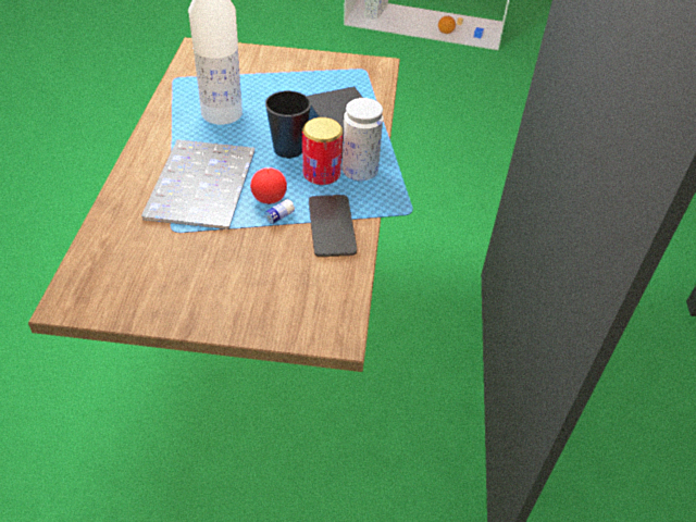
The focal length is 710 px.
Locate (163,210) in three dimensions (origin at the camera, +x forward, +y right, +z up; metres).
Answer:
(1.297, -0.335, 0.092)

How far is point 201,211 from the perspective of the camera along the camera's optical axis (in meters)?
1.300

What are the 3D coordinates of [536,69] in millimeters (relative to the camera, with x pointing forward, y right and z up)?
(1693, 447, 455)

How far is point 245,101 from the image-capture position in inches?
61.70

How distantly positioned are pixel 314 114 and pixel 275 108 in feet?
0.258

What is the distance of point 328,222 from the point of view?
4.252 ft

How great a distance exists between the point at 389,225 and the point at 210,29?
1.148 m

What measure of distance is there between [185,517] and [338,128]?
0.971m

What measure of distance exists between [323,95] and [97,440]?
3.369 ft

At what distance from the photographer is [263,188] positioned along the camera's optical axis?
1291 millimetres

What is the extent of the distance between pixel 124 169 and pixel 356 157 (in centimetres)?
45.3

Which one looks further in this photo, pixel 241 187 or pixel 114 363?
pixel 114 363

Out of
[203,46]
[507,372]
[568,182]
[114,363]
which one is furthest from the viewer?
[114,363]

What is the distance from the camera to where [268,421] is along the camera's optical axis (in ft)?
6.040

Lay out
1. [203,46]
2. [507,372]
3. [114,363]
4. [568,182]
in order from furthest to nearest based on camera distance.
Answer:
[114,363] > [507,372] > [203,46] > [568,182]

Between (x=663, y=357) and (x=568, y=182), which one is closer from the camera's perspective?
(x=568, y=182)

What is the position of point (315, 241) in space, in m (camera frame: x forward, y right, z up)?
(1.259, -0.057, 0.034)

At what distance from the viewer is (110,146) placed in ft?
8.558

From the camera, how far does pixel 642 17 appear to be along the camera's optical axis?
97.2cm

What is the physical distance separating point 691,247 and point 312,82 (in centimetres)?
147.1

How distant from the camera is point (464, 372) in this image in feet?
6.483

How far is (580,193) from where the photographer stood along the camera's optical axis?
1.187 metres
